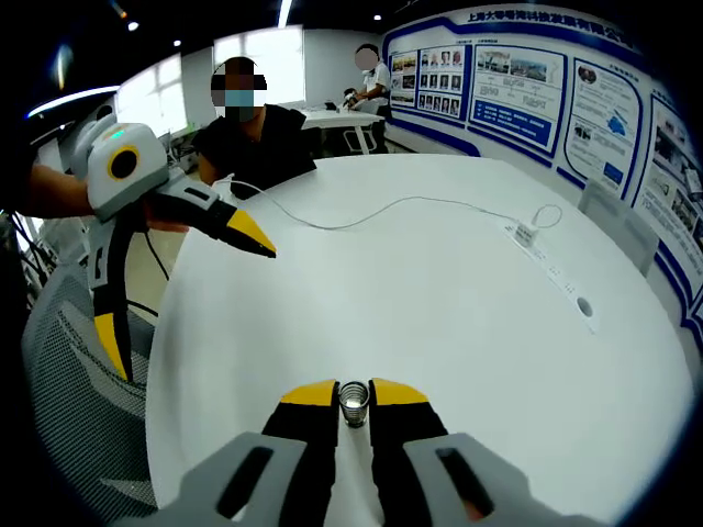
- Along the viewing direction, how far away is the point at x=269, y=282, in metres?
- I'd say 0.269m.
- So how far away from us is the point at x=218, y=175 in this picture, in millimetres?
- Somewhere near 618mm.
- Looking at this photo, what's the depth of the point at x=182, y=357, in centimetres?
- It's about 18.6cm away.
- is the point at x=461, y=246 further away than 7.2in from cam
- yes
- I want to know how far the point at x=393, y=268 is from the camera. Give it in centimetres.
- Looks like 28.8cm.
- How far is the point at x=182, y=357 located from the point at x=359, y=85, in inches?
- Around 189.6in.
